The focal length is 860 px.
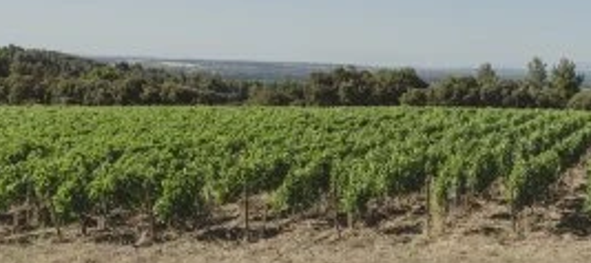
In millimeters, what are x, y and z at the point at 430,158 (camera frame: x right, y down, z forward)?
(3812, 766, 24212)

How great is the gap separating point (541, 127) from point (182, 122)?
1968cm

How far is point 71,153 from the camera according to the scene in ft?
85.4

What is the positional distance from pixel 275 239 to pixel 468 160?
743cm

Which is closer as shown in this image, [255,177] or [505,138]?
[255,177]

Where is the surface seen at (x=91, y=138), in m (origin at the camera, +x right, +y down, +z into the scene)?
(-7.84, 0.22, 35.44)

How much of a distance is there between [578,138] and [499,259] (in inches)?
627

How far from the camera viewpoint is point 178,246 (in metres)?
17.8

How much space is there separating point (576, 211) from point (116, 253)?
11053 mm

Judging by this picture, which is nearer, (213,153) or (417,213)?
(417,213)

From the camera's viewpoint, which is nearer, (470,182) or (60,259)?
(60,259)

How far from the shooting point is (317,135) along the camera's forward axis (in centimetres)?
3456

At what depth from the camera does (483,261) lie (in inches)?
605

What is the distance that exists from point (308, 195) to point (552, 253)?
6.60 metres

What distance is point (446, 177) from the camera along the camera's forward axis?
21.3 metres

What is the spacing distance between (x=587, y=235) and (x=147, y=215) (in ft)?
33.4

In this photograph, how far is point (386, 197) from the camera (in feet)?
77.0

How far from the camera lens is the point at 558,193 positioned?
2387 cm

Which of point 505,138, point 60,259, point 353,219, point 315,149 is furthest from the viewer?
point 505,138

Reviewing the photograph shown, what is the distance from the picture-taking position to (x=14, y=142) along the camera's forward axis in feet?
105

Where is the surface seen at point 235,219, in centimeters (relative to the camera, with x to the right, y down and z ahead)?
(-135, 206, 2085)

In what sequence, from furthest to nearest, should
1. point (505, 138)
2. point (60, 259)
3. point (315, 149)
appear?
point (505, 138)
point (315, 149)
point (60, 259)

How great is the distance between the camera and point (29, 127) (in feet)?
147
